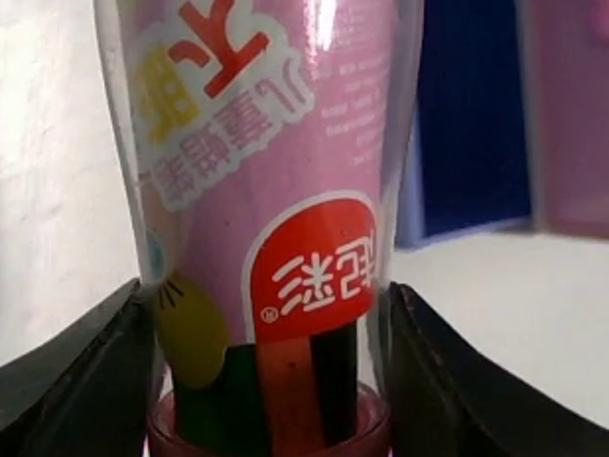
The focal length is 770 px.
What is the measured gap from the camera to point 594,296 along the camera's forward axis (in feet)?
1.475

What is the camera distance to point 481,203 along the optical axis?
0.284m

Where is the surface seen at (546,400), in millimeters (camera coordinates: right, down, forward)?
(28, 20, 90)

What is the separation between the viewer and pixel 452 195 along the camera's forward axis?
29.2 centimetres

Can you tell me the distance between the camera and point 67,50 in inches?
10.14

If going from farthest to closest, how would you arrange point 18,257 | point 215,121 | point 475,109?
point 475,109, point 18,257, point 215,121

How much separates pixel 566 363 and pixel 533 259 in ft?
0.228

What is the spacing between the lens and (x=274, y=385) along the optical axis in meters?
0.115

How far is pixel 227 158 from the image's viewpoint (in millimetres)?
106

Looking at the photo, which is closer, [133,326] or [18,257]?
[133,326]

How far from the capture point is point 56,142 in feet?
0.842

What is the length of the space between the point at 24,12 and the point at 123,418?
0.583 feet

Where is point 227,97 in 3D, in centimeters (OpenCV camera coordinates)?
(-1.0, -1.8, 10.3)

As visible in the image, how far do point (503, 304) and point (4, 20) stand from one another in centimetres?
27.4

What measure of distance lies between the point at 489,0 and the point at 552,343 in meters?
0.212

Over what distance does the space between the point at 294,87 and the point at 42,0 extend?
0.588 ft

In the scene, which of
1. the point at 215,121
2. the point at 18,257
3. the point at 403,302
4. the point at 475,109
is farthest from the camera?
the point at 475,109

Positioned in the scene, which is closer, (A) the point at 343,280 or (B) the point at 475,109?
(A) the point at 343,280

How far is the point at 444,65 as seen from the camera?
0.311m

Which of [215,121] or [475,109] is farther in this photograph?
[475,109]

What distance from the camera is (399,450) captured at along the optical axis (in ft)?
0.401

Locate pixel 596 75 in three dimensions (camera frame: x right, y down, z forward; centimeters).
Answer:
(9.6, -5.0, 25.1)

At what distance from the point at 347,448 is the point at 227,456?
18mm
